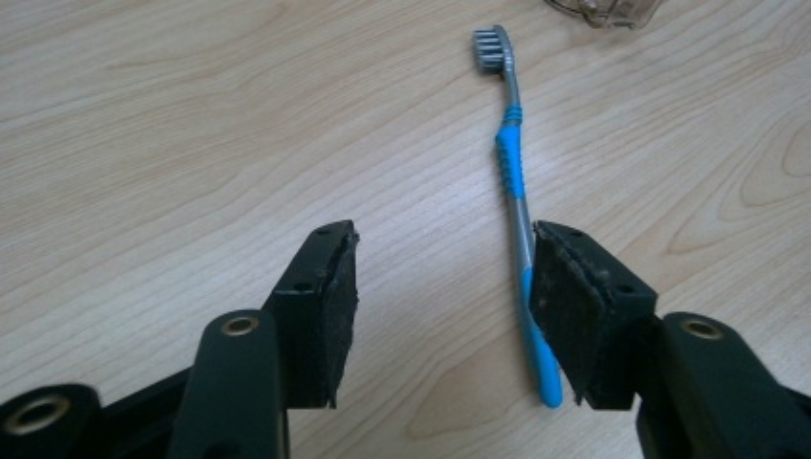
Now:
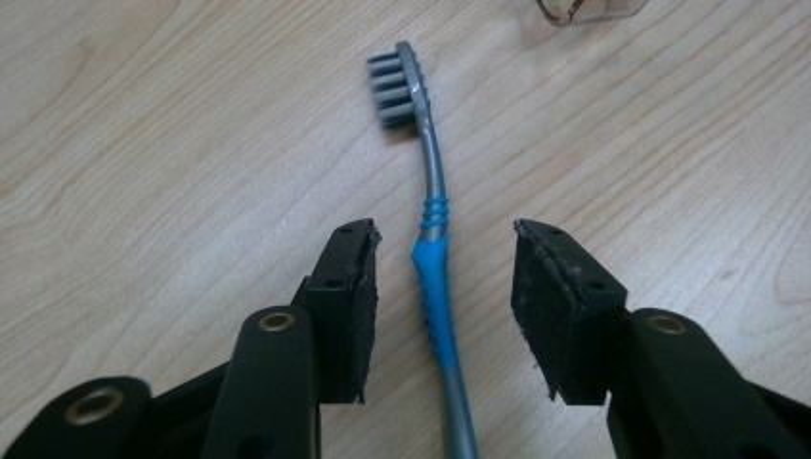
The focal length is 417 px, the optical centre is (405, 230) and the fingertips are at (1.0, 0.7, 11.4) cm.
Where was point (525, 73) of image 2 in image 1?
[572, 58]
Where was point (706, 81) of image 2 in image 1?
[691, 78]
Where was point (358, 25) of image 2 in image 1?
[466, 20]
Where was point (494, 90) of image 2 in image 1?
[552, 64]
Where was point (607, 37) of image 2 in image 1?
[627, 46]
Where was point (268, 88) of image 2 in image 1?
[403, 43]
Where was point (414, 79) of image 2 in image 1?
[505, 42]
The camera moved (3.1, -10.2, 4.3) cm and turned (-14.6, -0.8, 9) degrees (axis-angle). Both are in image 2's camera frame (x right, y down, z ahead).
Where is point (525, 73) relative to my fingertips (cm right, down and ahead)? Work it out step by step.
Match in image 1: (572, 58)
Lens distortion: small
With the camera's turn undone = (572, 58) rotated by (14.6, 0.8, -9) degrees = (564, -117)
Shift in y = -117 − 73 = -190 px
Pixels from centre = -117 − 230 = -347 px
Depth = (focal length × move down − pixels from centre × move ahead) ÷ shift = (417 × (-10.2) − (-347) × 4.3) ÷ (-190) = (-4253.4 − (-1492.1)) ÷ (-190) = -2761.3 ÷ (-190) = 14.5 cm
Right of the camera = (x − centre x) × depth ÷ focal length = (525 − 405) × 14.5 ÷ 417 = 4.2 cm
Down from the camera = (y − centre y) × depth ÷ focal length = (73 − 230) × 14.5 ÷ 417 = -5.5 cm
From the fingertips = (right, down, depth) − fingertips = (4.2, -5.5, 14.5) − (1.0, 0.7, 11.4) = (3.2, -6.2, 3.1) cm
Between the fingers? no
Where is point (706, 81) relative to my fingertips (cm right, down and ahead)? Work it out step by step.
Match in image 1: (691, 78)
Lens distortion: small
With the camera's turn undone = (691, 78) rotated by (14.6, 0.8, -9) degrees = (705, -115)
Shift in y = -115 − 81 = -196 px
Pixels from centre = -115 − 230 = -345 px
Depth = (focal length × move down − pixels from centre × move ahead) ÷ shift = (417 × (-10.2) − (-345) × 4.3) ÷ (-196) = (-4253.4 − (-1483.5)) ÷ (-196) = -2769.9 ÷ (-196) = 14.1 cm
Right of the camera = (x − centre x) × depth ÷ focal length = (706 − 405) × 14.1 ÷ 417 = 10.2 cm
Down from the camera = (y − centre y) × depth ÷ focal length = (81 − 230) × 14.1 ÷ 417 = -5.0 cm
From the fingertips = (right, down, depth) − fingertips = (10.2, -5.0, 14.1) − (1.0, 0.7, 11.4) = (9.2, -5.7, 2.7) cm
Between the fingers? no
